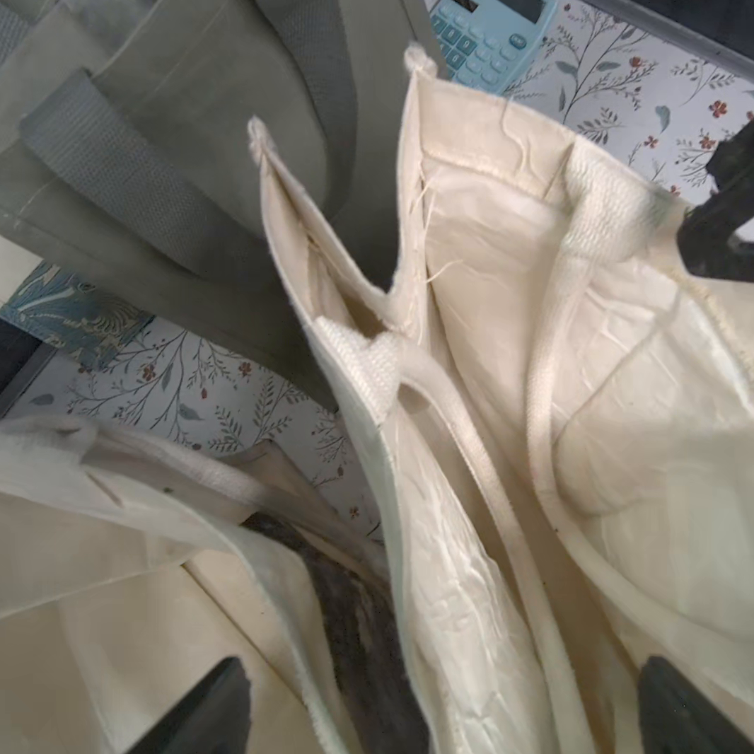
Question: Estimate how much forward motion is left before the fingertips draw level with the canvas bag near (612, 425).
Answer: Approximately 15.1 centimetres

Question: Left or right: which way must the jaws travel to line up with the canvas bag near (612, 425)?
Answer: Right

